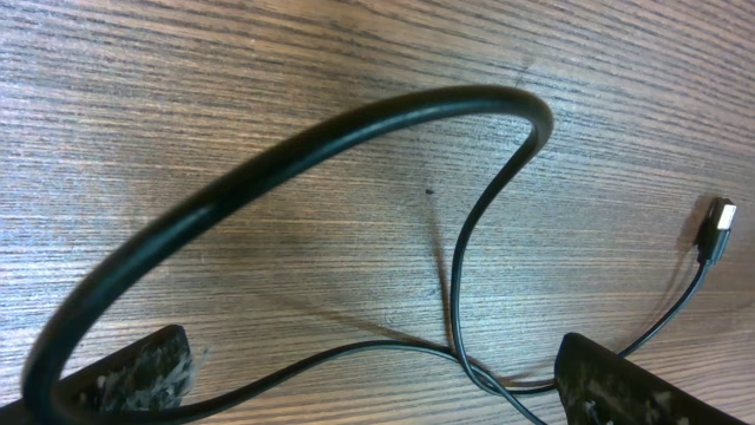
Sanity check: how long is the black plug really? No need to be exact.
35 millimeters
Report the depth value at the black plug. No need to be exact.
189 millimeters
